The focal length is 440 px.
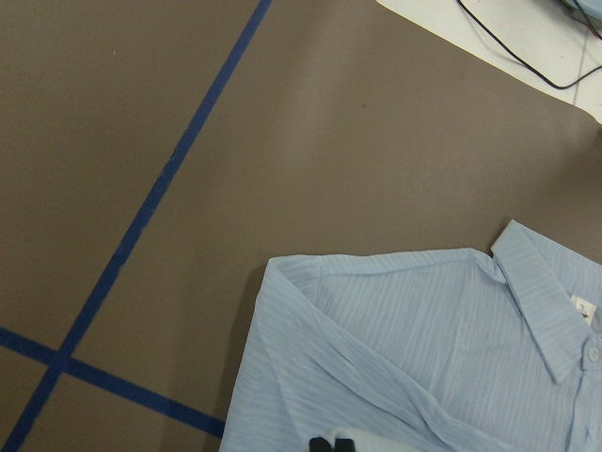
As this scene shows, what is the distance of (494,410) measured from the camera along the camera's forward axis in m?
0.34

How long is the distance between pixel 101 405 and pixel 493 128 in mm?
406

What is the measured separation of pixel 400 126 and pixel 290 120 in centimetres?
10.3

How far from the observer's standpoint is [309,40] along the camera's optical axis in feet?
1.31

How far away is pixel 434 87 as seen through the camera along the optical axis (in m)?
0.42

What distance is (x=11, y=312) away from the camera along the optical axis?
0.28 metres

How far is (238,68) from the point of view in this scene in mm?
375

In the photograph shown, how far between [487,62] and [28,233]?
17.31 inches

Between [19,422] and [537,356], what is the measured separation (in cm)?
38.8

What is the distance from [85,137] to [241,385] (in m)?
0.22

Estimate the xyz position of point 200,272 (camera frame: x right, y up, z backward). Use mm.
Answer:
(-74, -32, -320)

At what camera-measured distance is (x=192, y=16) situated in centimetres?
37.8

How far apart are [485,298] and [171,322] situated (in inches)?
10.09

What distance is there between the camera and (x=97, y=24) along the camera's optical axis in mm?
355

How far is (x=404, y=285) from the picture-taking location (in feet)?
1.17

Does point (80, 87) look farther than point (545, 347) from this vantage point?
No

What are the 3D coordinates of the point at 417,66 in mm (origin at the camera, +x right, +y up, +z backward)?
(112, 157, -423)

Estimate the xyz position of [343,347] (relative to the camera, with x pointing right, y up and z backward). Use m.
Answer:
(0.032, -0.089, -0.331)

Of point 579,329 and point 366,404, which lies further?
point 579,329

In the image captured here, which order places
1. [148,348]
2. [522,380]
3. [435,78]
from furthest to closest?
[435,78] → [522,380] → [148,348]

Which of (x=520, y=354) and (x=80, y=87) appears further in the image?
(x=520, y=354)

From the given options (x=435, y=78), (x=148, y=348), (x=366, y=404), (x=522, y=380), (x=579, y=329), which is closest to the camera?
(x=148, y=348)

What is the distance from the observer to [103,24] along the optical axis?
356mm
